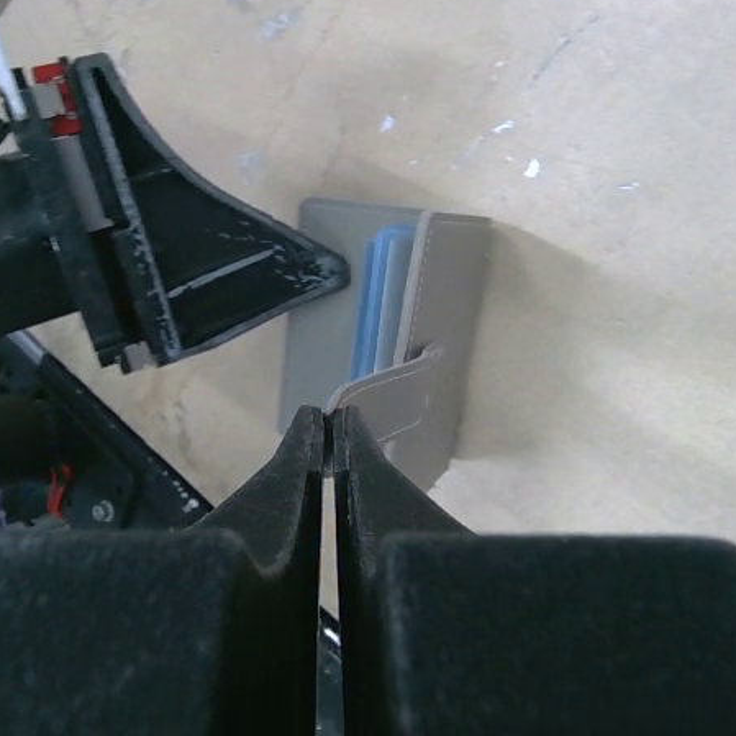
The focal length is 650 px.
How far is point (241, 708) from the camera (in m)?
0.042
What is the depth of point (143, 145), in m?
0.205
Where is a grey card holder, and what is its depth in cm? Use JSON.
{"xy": [449, 251], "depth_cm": 23.2}
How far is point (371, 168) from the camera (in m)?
0.293
